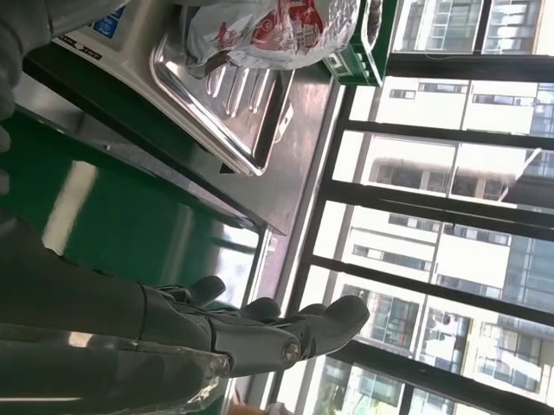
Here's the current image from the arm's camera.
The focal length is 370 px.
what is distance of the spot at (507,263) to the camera The spot at (507,263) sits about 2808 millimeters away.
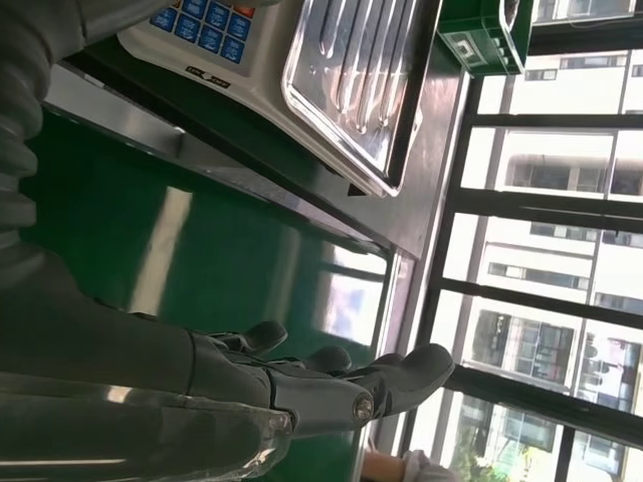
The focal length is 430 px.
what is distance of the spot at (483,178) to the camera The spot at (483,178) sits about 3333 millimeters away.
